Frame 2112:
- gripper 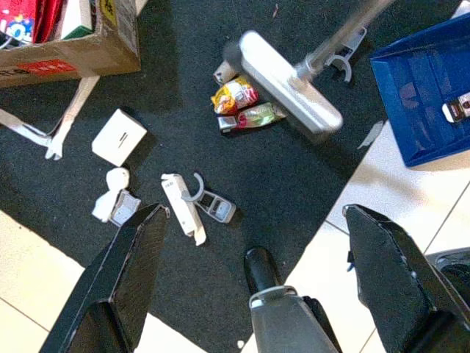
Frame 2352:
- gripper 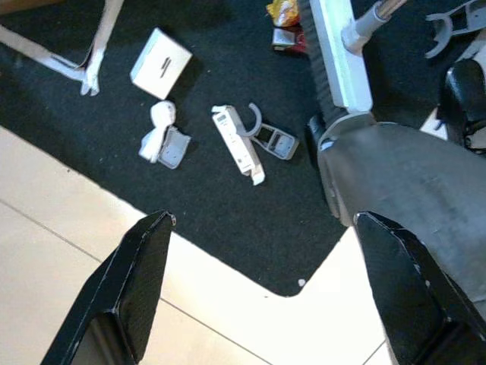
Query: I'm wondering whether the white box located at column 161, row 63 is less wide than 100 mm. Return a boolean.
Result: true
